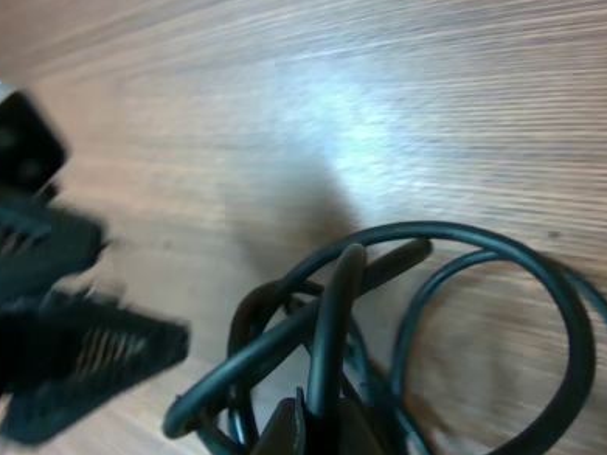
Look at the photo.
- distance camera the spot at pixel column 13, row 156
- ~219 mm
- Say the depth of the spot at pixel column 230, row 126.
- ~313 mm
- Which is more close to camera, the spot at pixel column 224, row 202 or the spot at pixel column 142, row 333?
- the spot at pixel column 142, row 333
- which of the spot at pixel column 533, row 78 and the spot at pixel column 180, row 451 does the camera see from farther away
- the spot at pixel column 180, row 451
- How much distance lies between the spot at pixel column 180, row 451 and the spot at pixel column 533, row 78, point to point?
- ~295 mm
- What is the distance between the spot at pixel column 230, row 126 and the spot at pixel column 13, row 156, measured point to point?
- ~127 mm
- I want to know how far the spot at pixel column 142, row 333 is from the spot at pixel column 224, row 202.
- ~126 mm
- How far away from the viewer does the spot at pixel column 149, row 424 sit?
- ~345 mm
